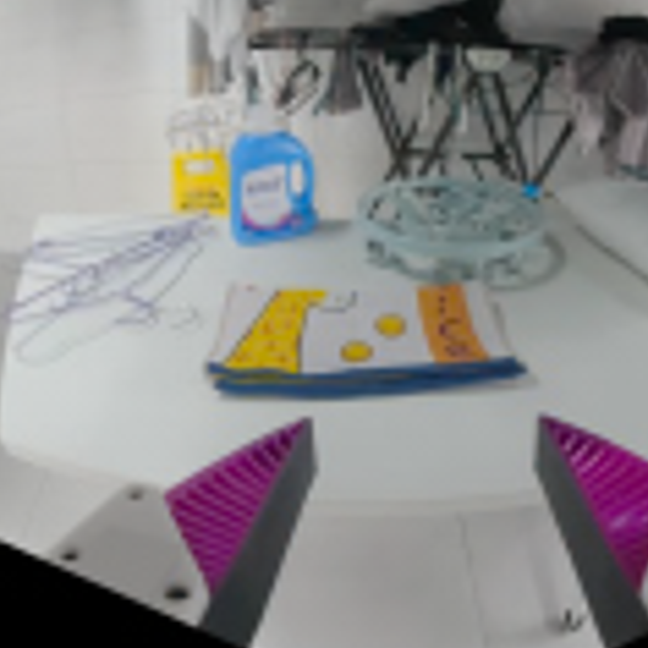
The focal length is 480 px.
Find the white tabletop. Give the pixel, then the depth in m. <145, 431>, 0.47 metres
Can you tell how far point <205, 189> is from the camera? Answer in m. Round it. 1.75 metres
Going by depth from the camera, is point <337, 606> the nearer one relative to point <480, 151>? (Y/N) Y
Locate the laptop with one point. not visible
